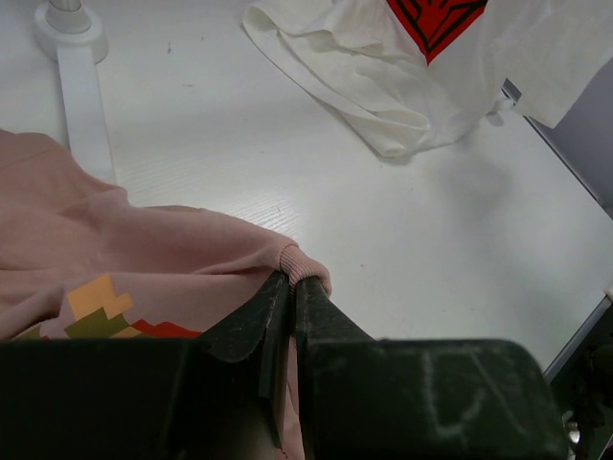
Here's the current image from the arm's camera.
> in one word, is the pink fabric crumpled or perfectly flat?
crumpled
> Could you work out the distance between the spot at <124, 48> and the t-shirt at <144, 240>? [centimeters] A rough figure will do.
Just about 27 centimetres.
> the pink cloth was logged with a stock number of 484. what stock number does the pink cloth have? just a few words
stock number 484
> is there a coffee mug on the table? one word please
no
> Please report the distance between the lens and the t-shirt at <144, 240>. [centimeters] A rough figure will do.
Close to 23 centimetres.
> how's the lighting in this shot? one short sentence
it's fairly dim, with a soft sheen on the white tabletop.
